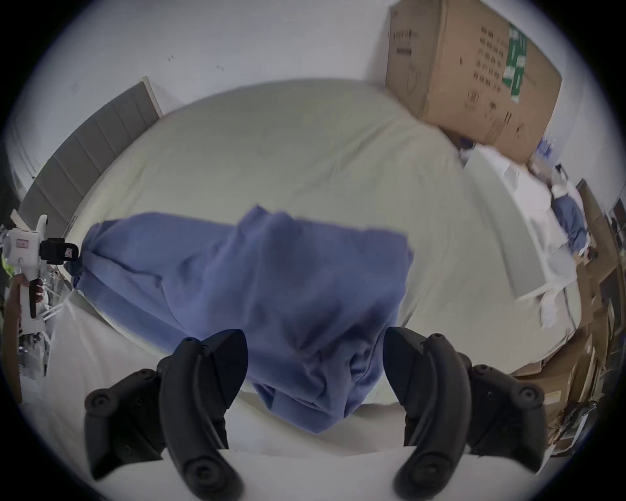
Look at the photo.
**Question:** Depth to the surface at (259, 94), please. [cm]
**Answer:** 57

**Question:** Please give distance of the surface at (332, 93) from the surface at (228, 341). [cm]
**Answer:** 75

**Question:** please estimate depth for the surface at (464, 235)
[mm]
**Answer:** 204

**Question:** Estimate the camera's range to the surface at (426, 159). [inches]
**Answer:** 11

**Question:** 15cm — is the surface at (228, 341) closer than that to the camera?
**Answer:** Yes

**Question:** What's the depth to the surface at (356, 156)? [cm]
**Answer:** 28

